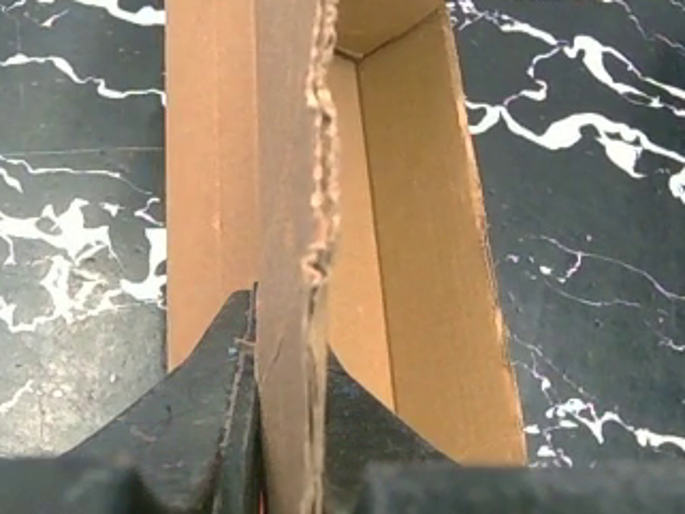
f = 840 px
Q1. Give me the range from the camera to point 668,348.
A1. roughly 332 mm

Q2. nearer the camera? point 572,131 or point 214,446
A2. point 214,446

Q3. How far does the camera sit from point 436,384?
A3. roughly 278 mm

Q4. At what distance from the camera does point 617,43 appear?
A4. roughly 381 mm

